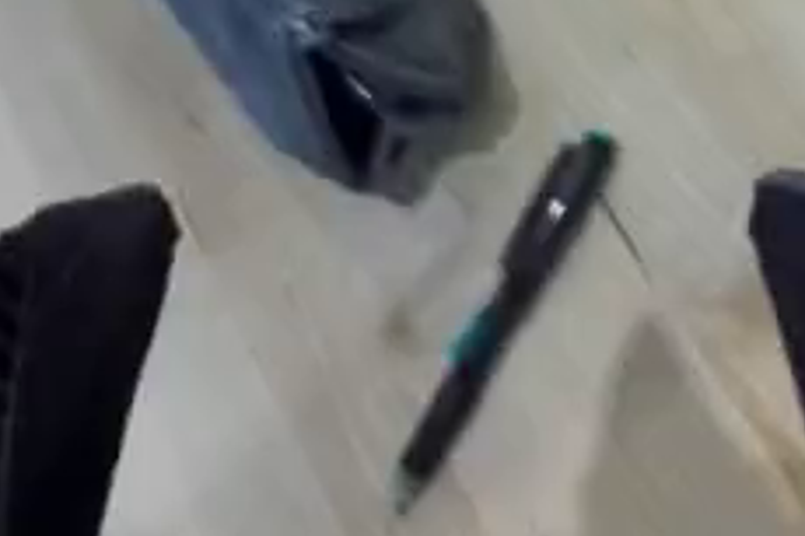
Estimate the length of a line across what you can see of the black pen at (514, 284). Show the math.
True size ~ 13.7 cm
Edges: (393, 488), (605, 133)
Size in the image = sqrt((605 - 393)**2 + (488 - 133)**2) = 413 px
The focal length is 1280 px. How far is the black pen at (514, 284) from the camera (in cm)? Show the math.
Depth = focal length * true size / size in the image = 1280 * 13.7 / 413 = 42.5 cm
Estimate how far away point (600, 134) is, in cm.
42.0
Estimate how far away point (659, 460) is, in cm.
40.3
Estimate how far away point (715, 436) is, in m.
0.399
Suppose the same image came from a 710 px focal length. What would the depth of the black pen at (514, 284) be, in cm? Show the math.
Depth = focal length * true size / size in the image = 710 * 13.7 / 413 = 23.6 cm
